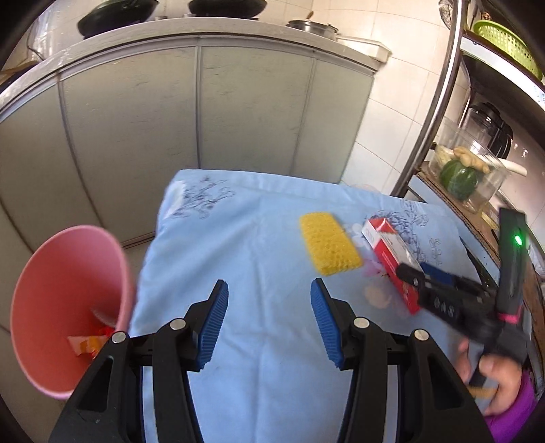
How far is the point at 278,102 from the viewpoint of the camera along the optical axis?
0.614 metres

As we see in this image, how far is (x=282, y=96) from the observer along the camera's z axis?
0.604 metres

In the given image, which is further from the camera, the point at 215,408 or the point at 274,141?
the point at 274,141

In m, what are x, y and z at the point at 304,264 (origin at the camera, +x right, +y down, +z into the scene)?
(0.036, 0.037, 0.226)

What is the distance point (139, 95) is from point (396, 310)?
2.238 ft

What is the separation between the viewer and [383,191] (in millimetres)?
920

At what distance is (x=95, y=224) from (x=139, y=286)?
611mm

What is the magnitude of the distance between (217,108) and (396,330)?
0.659 meters

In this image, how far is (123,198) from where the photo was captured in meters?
0.556

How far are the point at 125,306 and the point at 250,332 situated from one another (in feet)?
0.383

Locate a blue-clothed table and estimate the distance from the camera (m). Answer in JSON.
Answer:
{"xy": [259, 375], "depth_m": 0.144}

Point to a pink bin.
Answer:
(55, 307)

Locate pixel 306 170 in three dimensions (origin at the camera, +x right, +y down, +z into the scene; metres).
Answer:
(0.161, -0.278, 0.932)

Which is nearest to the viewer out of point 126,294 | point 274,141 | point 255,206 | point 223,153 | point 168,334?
point 168,334

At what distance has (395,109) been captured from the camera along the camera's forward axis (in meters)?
0.686

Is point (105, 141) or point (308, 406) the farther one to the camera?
point (105, 141)

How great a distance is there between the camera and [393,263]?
219 mm

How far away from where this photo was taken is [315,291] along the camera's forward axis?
112 millimetres

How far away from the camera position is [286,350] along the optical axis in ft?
0.530
